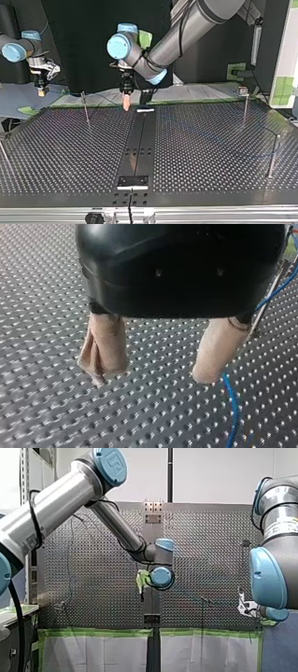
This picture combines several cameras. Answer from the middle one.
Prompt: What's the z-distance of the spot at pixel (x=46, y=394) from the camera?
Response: 321 mm.

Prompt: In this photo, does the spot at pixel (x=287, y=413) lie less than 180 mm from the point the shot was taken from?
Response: No

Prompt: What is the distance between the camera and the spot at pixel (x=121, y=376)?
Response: Approximately 356 mm.

